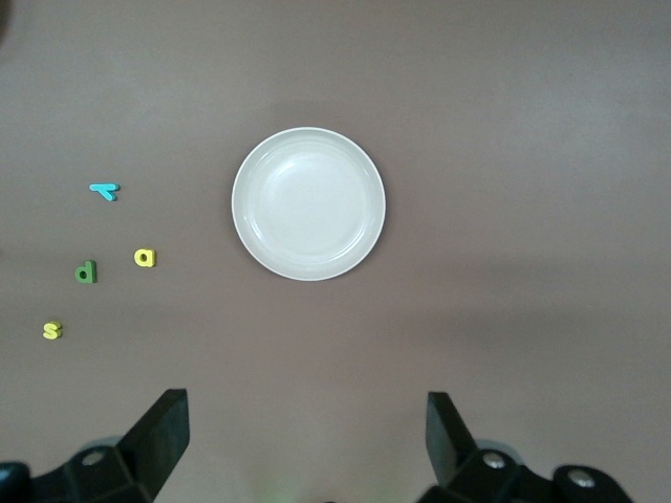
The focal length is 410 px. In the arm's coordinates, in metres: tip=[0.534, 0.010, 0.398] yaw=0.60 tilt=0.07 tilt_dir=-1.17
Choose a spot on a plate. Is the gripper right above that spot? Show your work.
Plate: pixel (308, 191)
Going straight down, the gripper lands at: (331, 242)
Error right in the picture ≈ -0.029 m
Error up in the picture ≈ 0.069 m
Picture right, in the arm's axes = (cos(yaw), sin(yaw)) = (cos(0.60), sin(0.60)) = (0.825, 0.565)
Picture up, in the arm's axes = (-sin(yaw), cos(yaw)) = (-0.565, 0.825)
Move = error right × picture right + error up × picture up = -0.029 × (0.825, 0.565) + 0.069 × (-0.565, 0.825) = (-0.063, 0.041) m
New position = tip + move = (0.534, 0.010) + (-0.063, 0.041) = (0.471, 0.051) m
Length of the move = √((-0.063)² + 0.041²) = 0.075 m
Lined up (within 0.02 m)? 0.075 ≥ 0.02, so no
